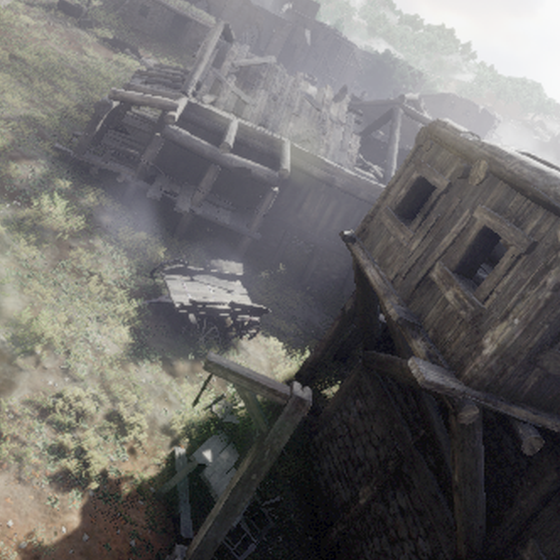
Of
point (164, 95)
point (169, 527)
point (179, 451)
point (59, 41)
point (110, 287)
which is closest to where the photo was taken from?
point (169, 527)

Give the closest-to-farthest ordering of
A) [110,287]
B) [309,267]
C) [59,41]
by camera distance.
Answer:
[110,287]
[309,267]
[59,41]

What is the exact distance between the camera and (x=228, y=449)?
1300 cm

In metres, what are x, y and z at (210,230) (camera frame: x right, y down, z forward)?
(-2.95, -2.15, 22.04)

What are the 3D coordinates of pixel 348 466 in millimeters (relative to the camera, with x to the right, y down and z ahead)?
(1422, 3975, 13201)

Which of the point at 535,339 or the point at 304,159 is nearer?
the point at 535,339

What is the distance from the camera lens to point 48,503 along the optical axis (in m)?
9.74

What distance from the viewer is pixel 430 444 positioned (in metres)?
10.3

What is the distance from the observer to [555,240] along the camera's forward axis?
746cm

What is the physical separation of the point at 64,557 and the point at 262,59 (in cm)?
1995

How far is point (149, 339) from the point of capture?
14565 mm

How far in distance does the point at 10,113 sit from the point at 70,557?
15263mm

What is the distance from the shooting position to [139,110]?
92.8 ft

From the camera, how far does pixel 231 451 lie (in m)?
13.1

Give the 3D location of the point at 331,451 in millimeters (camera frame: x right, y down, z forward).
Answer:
(1116, 3872, 13910)

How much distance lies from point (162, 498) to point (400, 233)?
6.91 meters

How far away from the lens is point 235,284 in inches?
686

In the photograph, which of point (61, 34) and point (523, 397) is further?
point (61, 34)

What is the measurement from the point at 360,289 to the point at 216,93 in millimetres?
12442

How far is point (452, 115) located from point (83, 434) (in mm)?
78592

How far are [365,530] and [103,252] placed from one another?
9597 mm

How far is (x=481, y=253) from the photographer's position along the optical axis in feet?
29.1

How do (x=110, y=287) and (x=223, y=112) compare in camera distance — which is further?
(x=223, y=112)
